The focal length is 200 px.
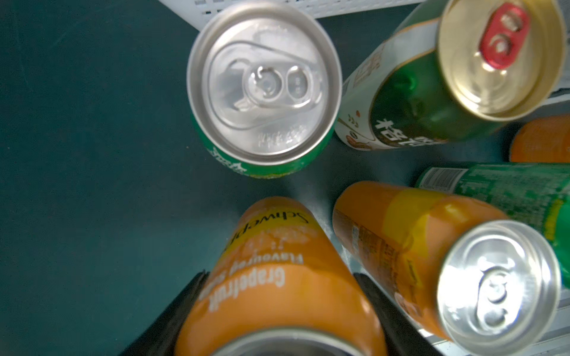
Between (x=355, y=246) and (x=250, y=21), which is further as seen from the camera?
(x=355, y=246)

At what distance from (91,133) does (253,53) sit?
183mm

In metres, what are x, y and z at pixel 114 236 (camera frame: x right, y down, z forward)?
(-0.148, 0.054, 0.177)

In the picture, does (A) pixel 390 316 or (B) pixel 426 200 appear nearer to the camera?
(A) pixel 390 316

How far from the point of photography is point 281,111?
0.07m

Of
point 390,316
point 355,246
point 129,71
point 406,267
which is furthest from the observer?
point 129,71

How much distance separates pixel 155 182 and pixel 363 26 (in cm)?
23.3

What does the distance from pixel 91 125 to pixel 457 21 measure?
0.25 m

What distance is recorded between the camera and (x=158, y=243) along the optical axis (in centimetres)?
18.0

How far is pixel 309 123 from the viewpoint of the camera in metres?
0.07

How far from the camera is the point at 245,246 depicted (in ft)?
0.23

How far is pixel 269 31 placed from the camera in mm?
72

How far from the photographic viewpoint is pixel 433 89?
0.267 feet

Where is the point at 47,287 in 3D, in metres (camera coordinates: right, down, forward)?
(-0.205, 0.095, 0.174)

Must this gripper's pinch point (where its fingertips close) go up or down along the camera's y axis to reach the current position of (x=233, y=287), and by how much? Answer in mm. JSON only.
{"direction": "up", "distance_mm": 21}

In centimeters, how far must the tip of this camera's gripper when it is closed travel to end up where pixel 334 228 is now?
10.0

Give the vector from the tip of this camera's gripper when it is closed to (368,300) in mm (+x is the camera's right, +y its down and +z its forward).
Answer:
(28, -11, -30)

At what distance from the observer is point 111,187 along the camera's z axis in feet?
0.57

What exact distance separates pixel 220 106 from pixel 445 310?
0.11 meters

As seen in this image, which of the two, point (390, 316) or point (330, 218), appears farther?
point (330, 218)

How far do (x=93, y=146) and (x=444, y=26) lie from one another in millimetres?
246

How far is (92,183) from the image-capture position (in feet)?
0.57

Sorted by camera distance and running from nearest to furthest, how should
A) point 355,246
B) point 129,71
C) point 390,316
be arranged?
point 390,316 → point 355,246 → point 129,71

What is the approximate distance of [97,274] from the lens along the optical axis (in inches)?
6.98

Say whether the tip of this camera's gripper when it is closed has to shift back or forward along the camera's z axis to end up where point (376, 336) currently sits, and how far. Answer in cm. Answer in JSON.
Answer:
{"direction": "back", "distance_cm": 4.0}

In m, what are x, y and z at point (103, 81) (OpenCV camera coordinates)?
(-0.152, -0.073, 0.170)
